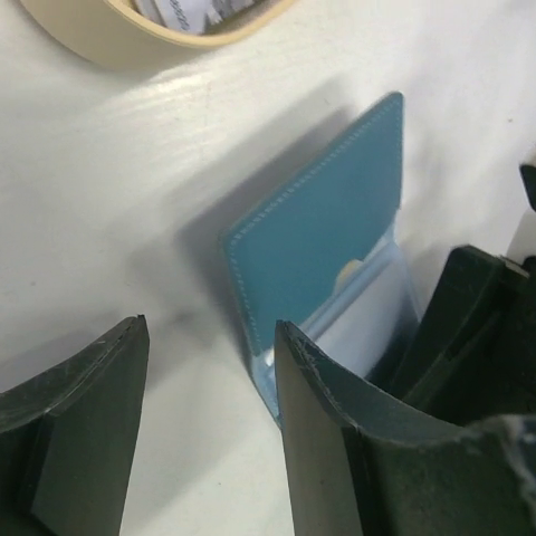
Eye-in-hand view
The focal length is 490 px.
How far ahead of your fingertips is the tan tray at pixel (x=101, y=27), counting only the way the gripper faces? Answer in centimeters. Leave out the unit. 3.9
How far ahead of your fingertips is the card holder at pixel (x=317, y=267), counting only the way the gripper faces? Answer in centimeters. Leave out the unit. 4.0
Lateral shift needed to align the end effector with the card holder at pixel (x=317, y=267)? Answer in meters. right by 0.039
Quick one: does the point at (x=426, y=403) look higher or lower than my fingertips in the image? lower
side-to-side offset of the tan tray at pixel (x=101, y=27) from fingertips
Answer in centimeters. left by 2.7
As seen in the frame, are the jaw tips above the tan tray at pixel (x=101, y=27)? no
